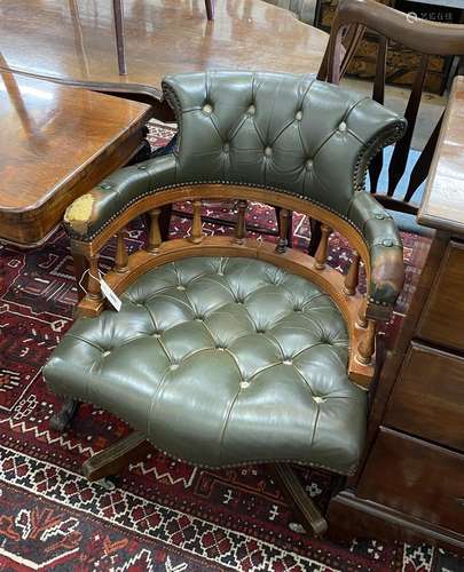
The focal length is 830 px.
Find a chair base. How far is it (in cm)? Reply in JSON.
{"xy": [142, 450], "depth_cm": 159.6}
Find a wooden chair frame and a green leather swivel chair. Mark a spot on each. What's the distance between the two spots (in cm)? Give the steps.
Wooden chair frame: at (225, 246), depth ≈ 163.6 cm
Green leather swivel chair: at (240, 292), depth ≈ 157.8 cm
Gap across the image ≈ 9.4 cm
Depth gap = 163.6 - 157.8 = 5.8 cm
Total distance = sqrt(gap across the image^2 + depth gap^2) = sqrt(9.4^2 + 5.8^2) = 11.0 cm
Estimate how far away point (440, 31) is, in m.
1.52
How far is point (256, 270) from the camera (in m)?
1.61
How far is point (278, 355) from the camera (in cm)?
145.4
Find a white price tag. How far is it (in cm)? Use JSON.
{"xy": [110, 295], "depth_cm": 147.4}
